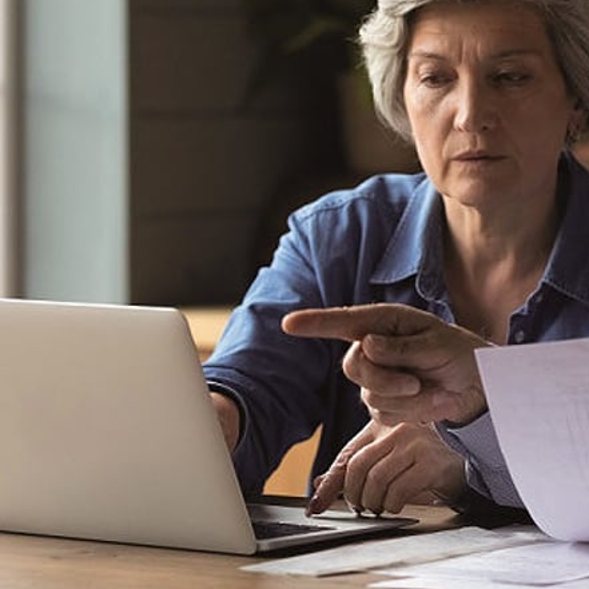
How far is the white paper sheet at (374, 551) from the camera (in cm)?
279.9
